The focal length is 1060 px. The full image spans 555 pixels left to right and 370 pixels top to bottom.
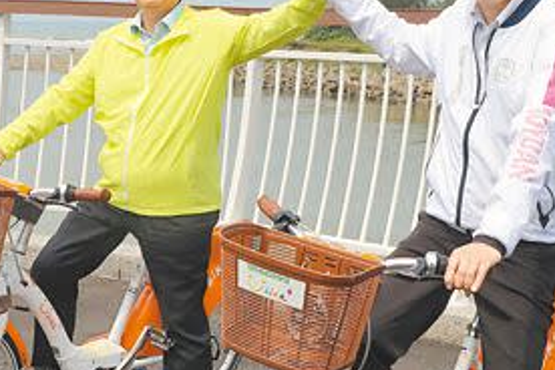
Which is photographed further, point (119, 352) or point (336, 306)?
point (119, 352)

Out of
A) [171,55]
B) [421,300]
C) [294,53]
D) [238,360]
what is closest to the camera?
[421,300]

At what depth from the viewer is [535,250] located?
9.64 ft

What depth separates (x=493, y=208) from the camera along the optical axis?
266 centimetres

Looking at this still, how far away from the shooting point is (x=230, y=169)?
22.3 feet

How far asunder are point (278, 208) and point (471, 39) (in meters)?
0.72

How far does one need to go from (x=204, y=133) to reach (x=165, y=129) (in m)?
0.16

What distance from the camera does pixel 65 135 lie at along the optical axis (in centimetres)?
704

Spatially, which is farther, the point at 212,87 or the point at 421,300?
the point at 212,87

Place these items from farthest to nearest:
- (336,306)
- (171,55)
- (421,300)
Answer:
(171,55)
(421,300)
(336,306)

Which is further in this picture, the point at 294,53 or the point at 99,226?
the point at 294,53

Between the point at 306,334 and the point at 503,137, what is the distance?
34.7 inches

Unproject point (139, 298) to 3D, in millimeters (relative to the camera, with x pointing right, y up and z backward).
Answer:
(-550, -453, -4188)

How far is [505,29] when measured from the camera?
2915mm

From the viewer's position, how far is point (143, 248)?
3.96 meters

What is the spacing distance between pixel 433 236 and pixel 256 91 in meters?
3.37

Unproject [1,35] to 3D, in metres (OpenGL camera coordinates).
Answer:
(-1.88, 1.02, -7.22)

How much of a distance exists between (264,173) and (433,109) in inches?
43.0

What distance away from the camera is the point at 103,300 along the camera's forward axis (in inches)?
248

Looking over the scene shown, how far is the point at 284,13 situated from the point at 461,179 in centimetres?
104

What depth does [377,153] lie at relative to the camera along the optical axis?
6.04 meters

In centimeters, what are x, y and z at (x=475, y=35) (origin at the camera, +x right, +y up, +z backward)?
(55, 42, -300)

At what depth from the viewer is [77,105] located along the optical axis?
13.6ft
